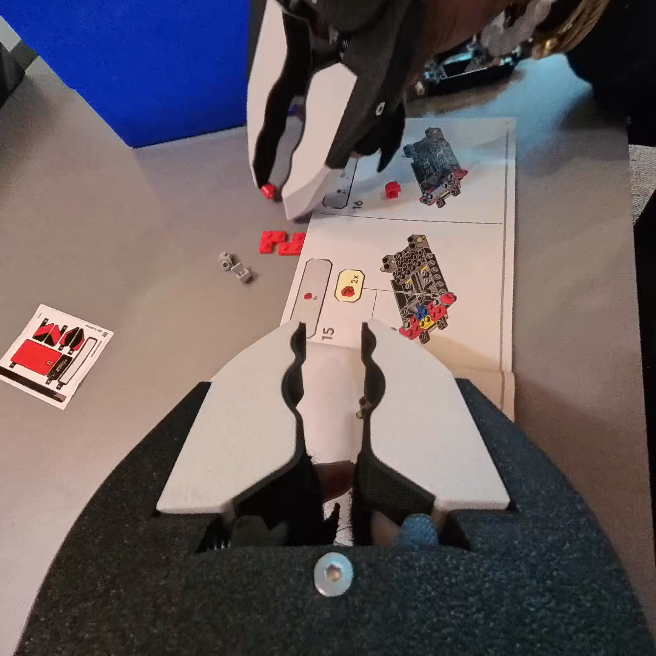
depth at pixel (468, 144): 23.3 centimetres
depth at pixel (533, 149): 22.5 centimetres
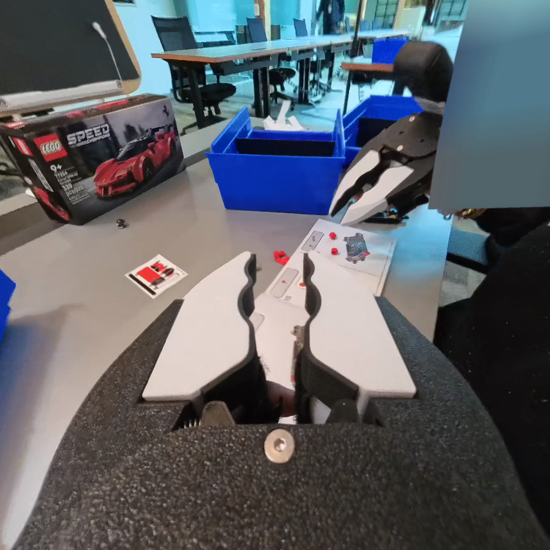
depth at pixel (220, 53): 228.7 centimetres
depth at pixel (378, 137): 30.3 centimetres
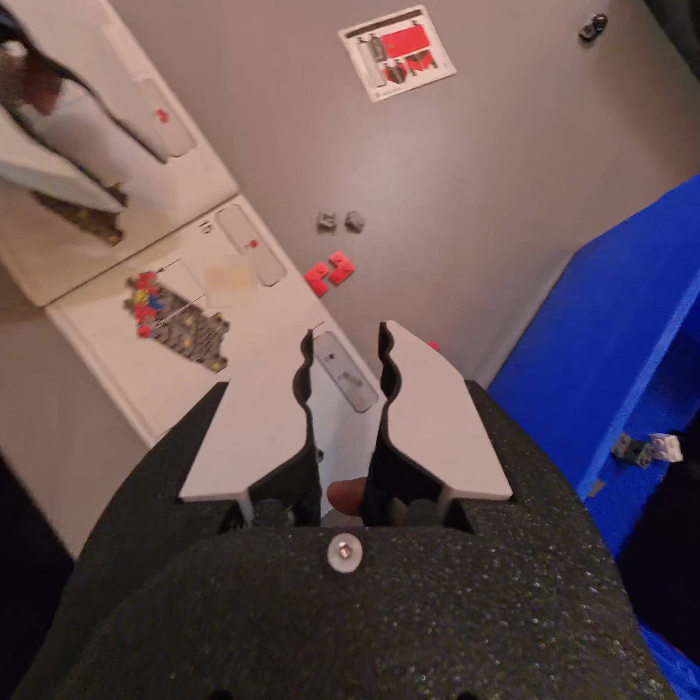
depth at pixel (112, 470): 16.4 centimetres
depth at pixel (420, 112): 20.1 centimetres
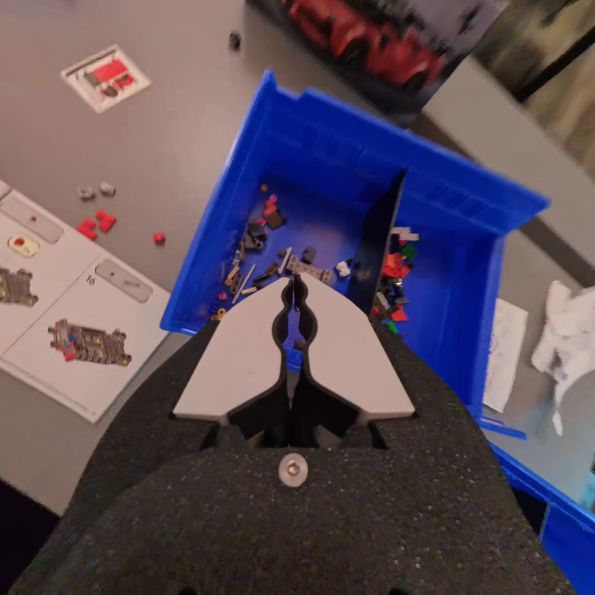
depth at pixel (494, 266): 27.4 centimetres
depth at pixel (395, 545): 4.1 centimetres
